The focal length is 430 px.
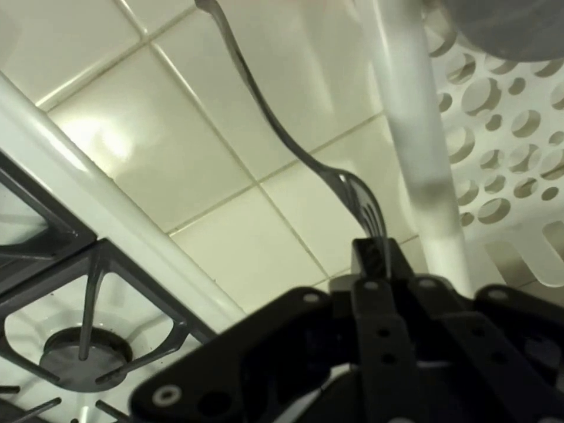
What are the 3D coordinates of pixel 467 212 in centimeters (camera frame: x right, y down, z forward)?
(14.0, 0.1, 31.9)

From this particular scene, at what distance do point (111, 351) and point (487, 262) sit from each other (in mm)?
347

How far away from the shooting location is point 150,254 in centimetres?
34.9

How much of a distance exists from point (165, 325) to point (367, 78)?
302mm

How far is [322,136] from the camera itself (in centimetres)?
29.3

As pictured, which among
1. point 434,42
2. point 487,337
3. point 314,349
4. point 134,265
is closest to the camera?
point 487,337

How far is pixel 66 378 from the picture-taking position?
0.427m

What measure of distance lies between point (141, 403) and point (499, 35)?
0.231 metres

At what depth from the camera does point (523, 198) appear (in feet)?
1.033

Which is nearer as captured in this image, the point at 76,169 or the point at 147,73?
the point at 147,73

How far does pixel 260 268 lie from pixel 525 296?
0.259m

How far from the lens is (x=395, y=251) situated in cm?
15.3

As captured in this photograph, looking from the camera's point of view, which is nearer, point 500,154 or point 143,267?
point 500,154

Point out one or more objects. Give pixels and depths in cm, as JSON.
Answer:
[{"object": "stove", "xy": [97, 205], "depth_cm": 32.1}]

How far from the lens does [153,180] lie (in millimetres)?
309

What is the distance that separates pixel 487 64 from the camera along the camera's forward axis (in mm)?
257

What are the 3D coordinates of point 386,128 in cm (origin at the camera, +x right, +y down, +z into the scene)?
(7.2, -5.7, 29.1)

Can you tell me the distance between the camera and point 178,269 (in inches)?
14.13
